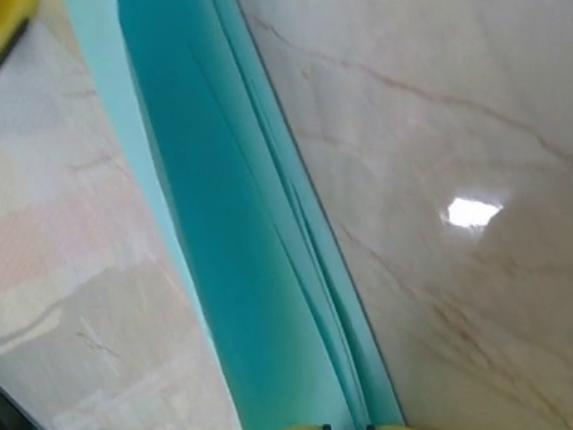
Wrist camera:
Q1. Can you tell if the teal paper plane located at (249, 232) is more than 5 cm away from the camera?
A1. yep

Q2. Along the viewing direction, how far away is point (466, 121)?
A2. 6.4 cm

Q3. Point (136, 221) is how far from the camera?
A3. 13.8 cm

Q4. Tell me the distance from the viewpoint to point (449, 314).
A4. 7.7 cm

Q5. Tell me the distance from the camera to point (457, 418).
A5. 8.3 cm

Q6. how far away is point (354, 30) from the camera in this shot
A6. 7.1 cm

